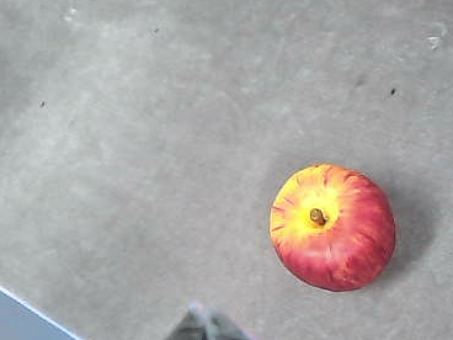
Across, is the apple bigger than 0.04 m?
Yes
what is distance of the apple to the camera
Answer in metres. No need to be exact.
About 0.30 m
